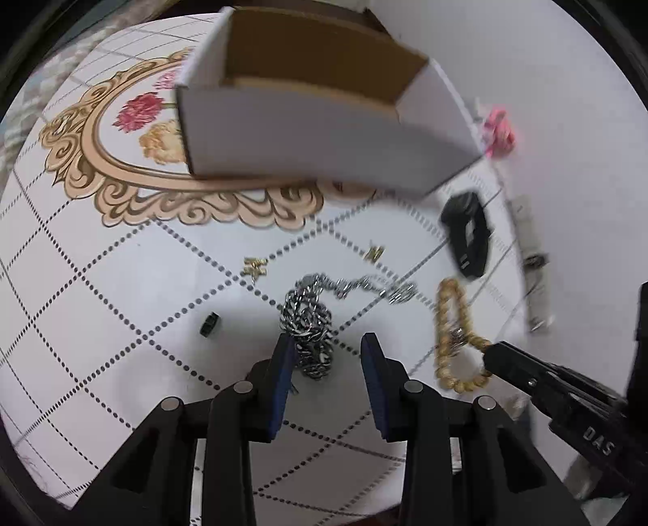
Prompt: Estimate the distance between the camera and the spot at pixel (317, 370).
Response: roughly 5.2 in

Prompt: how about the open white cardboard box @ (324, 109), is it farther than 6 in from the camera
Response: no

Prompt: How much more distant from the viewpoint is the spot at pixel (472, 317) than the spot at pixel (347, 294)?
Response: roughly 1.4 in

